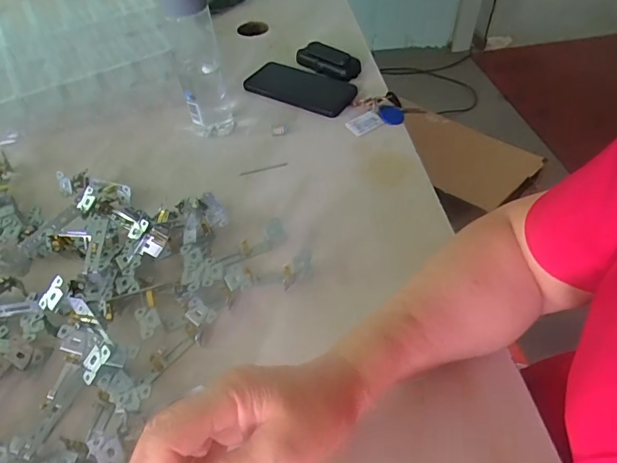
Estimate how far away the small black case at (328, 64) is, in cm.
67.5
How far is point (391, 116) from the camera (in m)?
0.598
